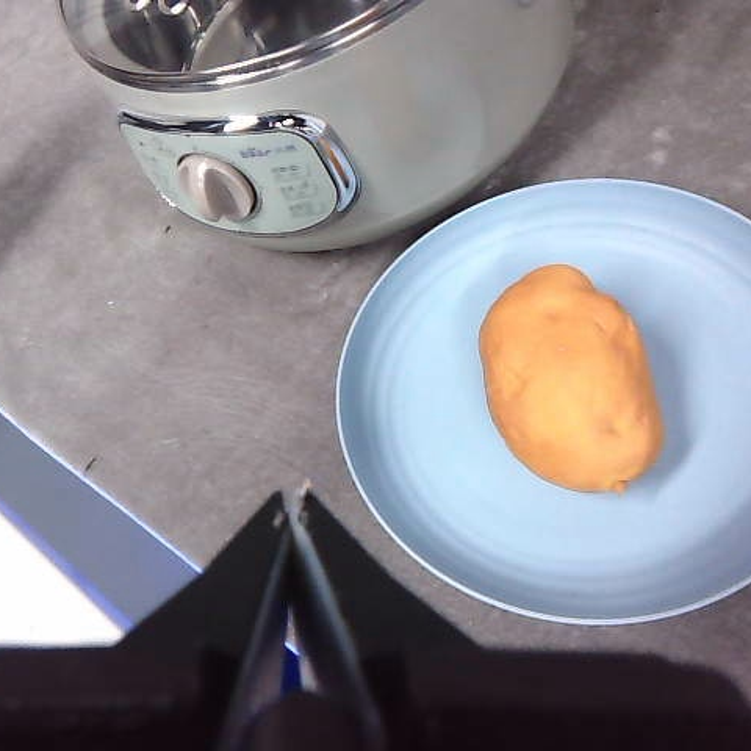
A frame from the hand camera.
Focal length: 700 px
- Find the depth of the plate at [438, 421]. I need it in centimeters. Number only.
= 33.0
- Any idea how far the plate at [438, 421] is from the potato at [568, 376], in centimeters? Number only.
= 8.0
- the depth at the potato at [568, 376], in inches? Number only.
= 10.2
